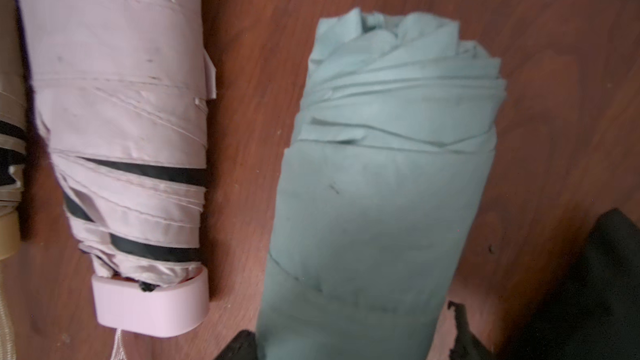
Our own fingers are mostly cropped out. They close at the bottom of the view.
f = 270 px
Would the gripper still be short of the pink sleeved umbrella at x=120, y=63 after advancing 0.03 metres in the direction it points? yes
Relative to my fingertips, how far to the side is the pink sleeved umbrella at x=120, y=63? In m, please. 0.087 left
